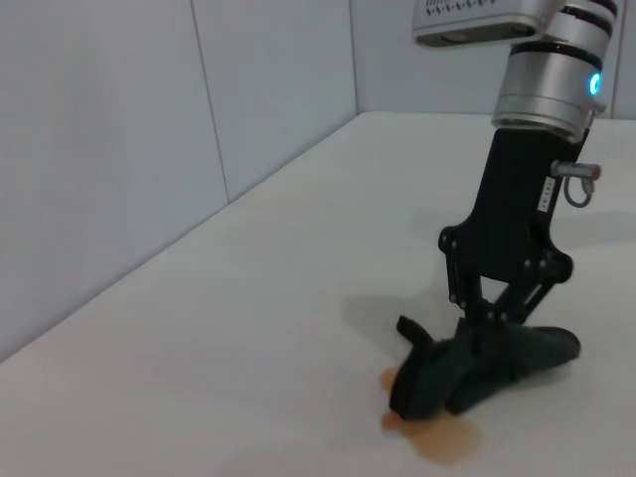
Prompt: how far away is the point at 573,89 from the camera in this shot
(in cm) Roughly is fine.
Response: 35

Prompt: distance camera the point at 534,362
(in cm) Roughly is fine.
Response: 40

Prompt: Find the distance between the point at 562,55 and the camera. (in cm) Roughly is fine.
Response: 35

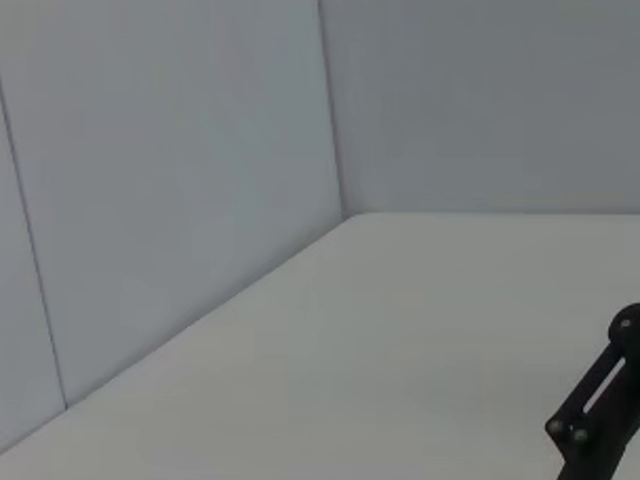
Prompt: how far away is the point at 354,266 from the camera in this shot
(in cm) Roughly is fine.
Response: 93

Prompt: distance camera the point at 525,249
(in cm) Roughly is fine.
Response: 92

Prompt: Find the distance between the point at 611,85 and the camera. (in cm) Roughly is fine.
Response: 93

